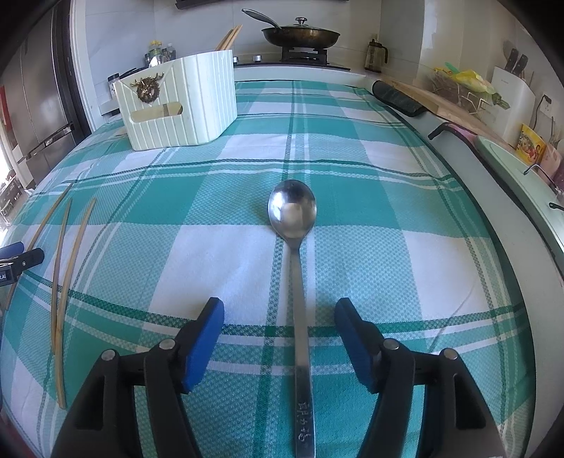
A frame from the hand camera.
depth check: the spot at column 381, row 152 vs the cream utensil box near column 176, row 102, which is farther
The spot at column 381, row 152
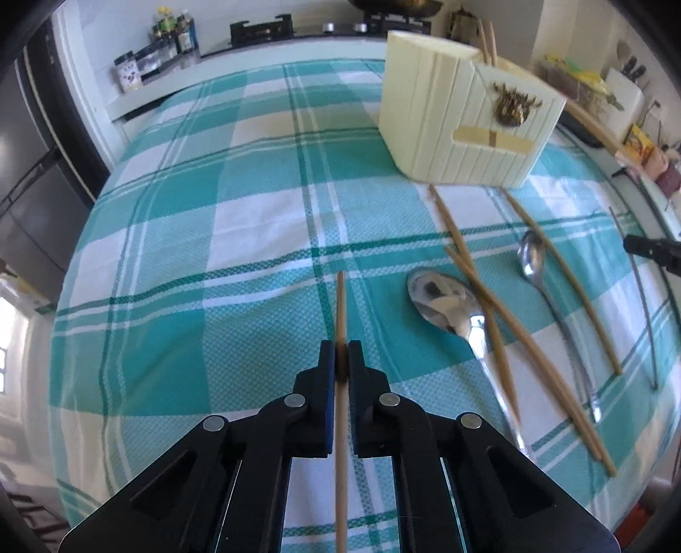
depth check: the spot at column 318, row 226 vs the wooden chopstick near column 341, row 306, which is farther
The spot at column 318, row 226
